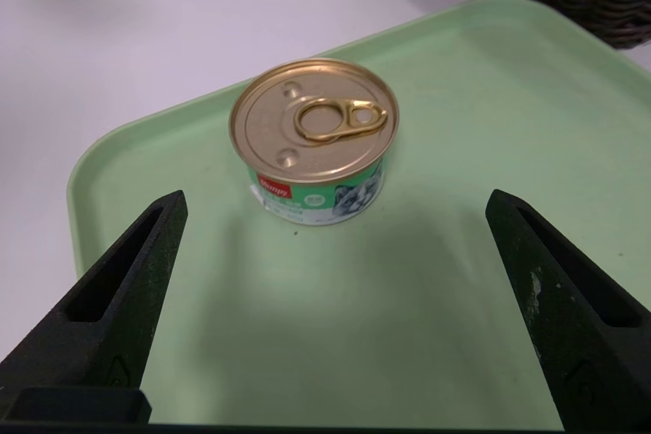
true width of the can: 64 mm.
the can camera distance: 156 mm.
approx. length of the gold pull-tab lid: 36 mm.
